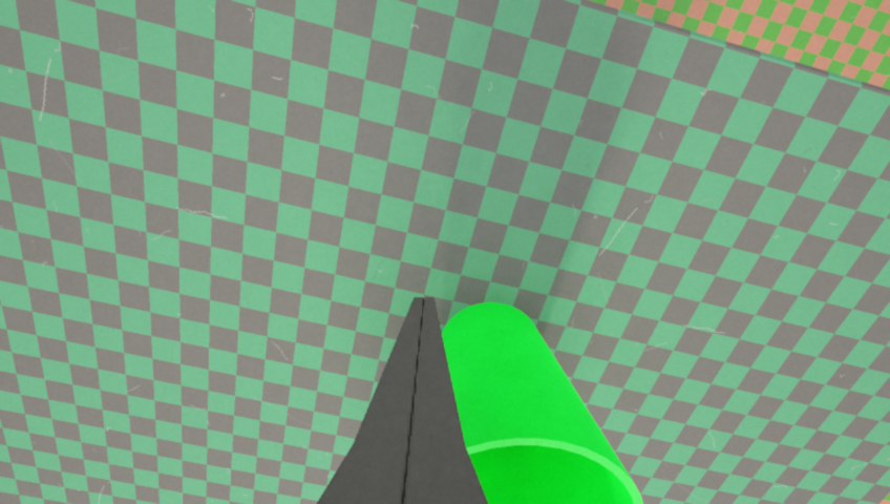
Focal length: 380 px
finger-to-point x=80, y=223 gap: 228 millimeters
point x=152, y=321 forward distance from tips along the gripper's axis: 77 millimeters
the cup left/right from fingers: right: 35 millimeters
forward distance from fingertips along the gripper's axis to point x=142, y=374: 65 millimeters
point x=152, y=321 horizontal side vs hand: left
